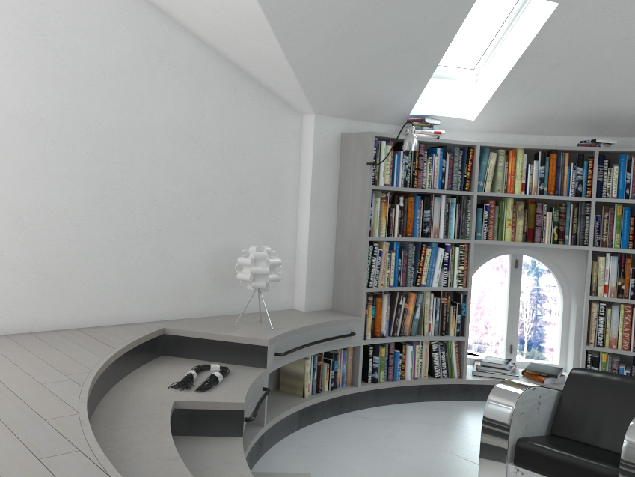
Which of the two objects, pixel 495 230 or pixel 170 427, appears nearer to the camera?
pixel 170 427

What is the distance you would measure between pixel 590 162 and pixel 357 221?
191 cm

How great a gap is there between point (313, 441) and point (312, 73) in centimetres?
240

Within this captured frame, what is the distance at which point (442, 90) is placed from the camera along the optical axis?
209 inches

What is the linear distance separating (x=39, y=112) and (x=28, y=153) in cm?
24

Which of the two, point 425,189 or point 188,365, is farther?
point 425,189

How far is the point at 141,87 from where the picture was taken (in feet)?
13.6

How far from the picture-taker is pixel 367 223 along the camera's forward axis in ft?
15.9

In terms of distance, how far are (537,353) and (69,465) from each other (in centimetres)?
2217

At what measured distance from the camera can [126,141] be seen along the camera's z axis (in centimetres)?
410

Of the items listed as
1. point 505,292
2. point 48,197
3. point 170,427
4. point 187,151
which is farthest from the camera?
point 505,292

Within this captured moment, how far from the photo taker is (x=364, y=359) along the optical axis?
5081 mm

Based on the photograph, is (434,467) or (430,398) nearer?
(434,467)

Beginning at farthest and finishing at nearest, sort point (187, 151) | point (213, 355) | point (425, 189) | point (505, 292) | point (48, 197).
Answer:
point (505, 292) > point (425, 189) > point (187, 151) > point (213, 355) > point (48, 197)

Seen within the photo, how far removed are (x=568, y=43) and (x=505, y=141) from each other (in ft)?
3.62

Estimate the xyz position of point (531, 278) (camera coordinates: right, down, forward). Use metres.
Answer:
(7.12, 1.34, 22.14)

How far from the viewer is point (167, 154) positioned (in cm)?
429

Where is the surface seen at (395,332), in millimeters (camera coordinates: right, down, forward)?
(600, 719, 5142)

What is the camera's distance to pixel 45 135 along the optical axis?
3786 millimetres

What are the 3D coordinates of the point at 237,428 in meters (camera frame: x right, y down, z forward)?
(-0.40, 0.94, 3.33)

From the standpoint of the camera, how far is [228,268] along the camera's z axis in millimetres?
4669

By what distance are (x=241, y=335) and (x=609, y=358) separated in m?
2.95

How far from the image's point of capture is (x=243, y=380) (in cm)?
372
